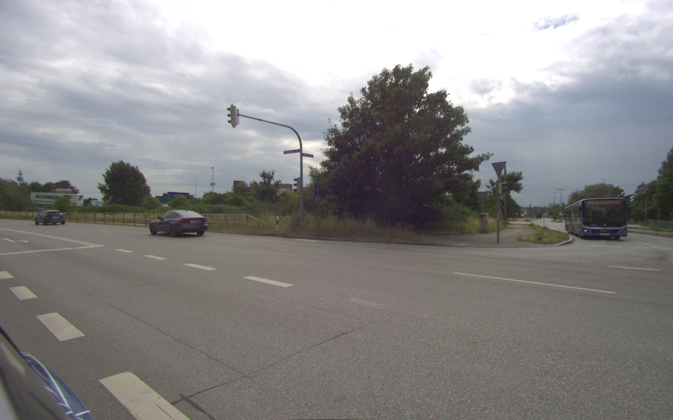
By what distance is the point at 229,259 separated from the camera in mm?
10400

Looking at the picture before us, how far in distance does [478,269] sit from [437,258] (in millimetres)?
2260

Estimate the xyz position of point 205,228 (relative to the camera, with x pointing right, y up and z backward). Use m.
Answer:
(-6.74, -1.02, -18.81)

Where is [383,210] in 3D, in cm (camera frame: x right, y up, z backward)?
(350, -9, -2348)

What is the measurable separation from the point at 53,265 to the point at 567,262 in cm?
1461

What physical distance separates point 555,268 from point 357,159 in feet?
41.2

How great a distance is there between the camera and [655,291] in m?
6.25

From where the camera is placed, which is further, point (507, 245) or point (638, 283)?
point (507, 245)

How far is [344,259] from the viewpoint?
1052 cm

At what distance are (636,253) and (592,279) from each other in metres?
8.54

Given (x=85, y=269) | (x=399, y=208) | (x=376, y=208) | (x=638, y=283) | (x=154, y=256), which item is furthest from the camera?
(x=376, y=208)

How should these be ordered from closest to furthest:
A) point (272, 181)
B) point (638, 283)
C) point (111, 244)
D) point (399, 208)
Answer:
1. point (638, 283)
2. point (111, 244)
3. point (399, 208)
4. point (272, 181)

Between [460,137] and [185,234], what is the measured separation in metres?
17.4

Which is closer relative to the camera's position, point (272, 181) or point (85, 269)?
point (85, 269)

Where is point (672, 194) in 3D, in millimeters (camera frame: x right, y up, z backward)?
(54821, 2311, -56126)

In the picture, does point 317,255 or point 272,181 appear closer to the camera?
point 317,255

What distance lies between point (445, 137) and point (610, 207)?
1288cm

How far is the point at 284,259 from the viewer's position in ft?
34.7

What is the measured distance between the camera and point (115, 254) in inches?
485

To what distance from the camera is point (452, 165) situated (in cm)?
1987

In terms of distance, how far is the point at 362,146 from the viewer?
867 inches

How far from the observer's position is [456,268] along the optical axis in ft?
28.4

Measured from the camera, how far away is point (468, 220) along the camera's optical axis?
24291mm
